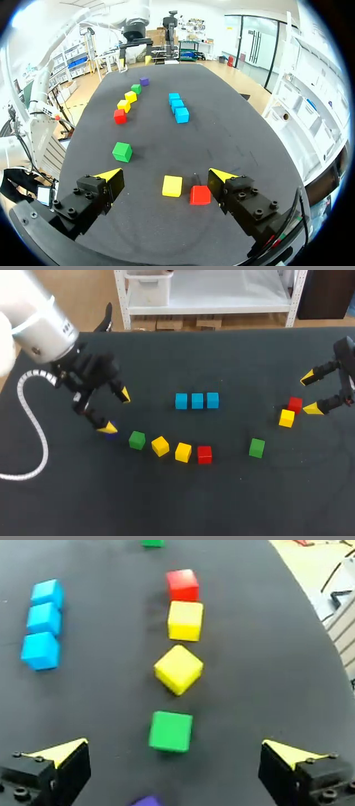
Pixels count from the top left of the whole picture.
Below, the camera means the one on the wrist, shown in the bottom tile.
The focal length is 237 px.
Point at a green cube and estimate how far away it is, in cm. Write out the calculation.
Location: (172, 731)
Edges: (149, 729), (192, 735)
Apparent size = sqrt((192 - 149)^2 + (735 - 729)^2) = 43 px
Real size: about 3.5 cm
Depth = focal length * real size / apparent size = 237 * 3.5 / 43 = 19.3 cm
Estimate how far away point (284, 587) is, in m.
0.300
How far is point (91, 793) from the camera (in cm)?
18.5
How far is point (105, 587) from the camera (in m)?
0.297
